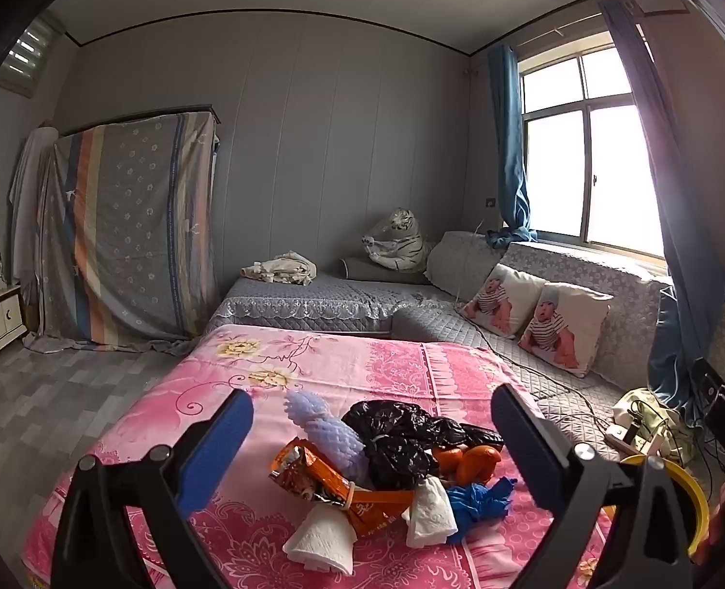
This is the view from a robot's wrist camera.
Are the camera and the surface at (x=194, y=227) separated by more than 0.84 metres? (Y/N)
Y

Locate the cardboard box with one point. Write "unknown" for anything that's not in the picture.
unknown

Give me the direct distance from the surface at (x=465, y=446) to the surface at (x=338, y=125). Use m. Digits only.
2.55

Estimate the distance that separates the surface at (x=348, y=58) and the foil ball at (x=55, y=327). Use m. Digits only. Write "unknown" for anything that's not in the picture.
unknown

